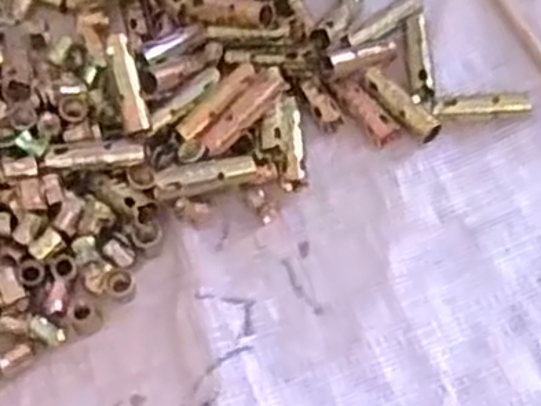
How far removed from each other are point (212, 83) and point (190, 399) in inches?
5.10

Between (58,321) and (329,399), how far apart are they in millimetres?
108

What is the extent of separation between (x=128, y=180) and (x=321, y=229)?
3.17 inches

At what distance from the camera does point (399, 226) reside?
358 millimetres

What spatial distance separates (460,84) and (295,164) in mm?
83

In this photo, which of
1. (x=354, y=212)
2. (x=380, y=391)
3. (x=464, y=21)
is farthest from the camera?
(x=464, y=21)

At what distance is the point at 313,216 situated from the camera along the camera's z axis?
0.362m

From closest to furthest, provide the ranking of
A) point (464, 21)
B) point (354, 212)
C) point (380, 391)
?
point (380, 391)
point (354, 212)
point (464, 21)

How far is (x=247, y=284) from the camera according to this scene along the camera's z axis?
34.9 centimetres

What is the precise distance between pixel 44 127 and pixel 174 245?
73 millimetres

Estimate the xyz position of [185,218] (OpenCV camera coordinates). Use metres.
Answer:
(-0.035, 0.006, 0.358)

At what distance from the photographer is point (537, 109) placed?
14.78 inches

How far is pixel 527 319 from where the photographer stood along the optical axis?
0.333 meters

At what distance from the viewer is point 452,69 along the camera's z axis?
0.388m

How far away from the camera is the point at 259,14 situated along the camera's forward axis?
0.367m

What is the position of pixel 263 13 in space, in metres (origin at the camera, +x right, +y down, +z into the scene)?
(-0.003, -0.079, 0.367)

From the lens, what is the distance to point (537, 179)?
36.2 cm

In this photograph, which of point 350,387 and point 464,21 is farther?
point 464,21

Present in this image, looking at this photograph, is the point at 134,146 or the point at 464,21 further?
the point at 464,21

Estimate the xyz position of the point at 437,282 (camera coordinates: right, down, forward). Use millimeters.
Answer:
(65, 31, 346)

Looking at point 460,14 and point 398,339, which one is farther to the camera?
point 460,14

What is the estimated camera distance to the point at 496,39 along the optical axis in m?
0.393
